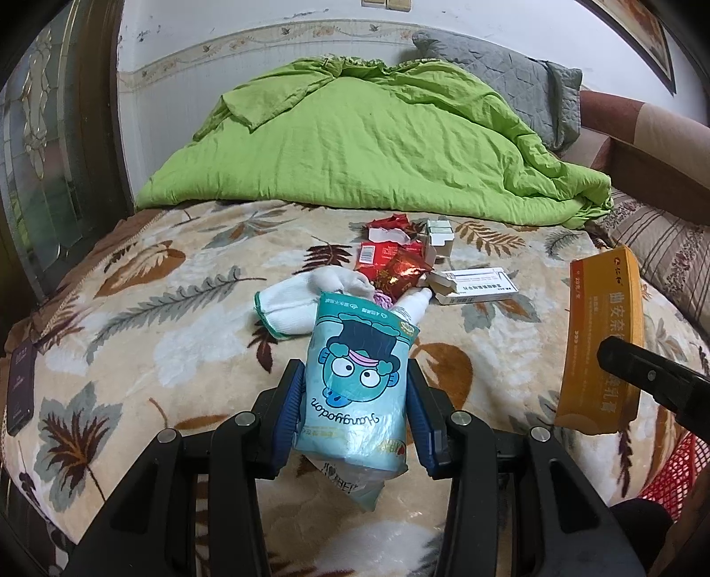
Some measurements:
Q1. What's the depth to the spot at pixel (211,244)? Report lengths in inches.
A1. 15.1 in.

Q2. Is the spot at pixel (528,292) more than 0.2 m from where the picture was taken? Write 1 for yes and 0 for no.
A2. 1

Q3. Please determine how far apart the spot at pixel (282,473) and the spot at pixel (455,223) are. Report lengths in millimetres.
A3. 499 mm.

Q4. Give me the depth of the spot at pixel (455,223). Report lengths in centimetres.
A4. 49.4 cm.

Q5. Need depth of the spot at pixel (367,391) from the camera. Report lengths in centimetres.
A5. 9.7 cm.

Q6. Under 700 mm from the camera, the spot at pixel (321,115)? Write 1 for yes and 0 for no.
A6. 1

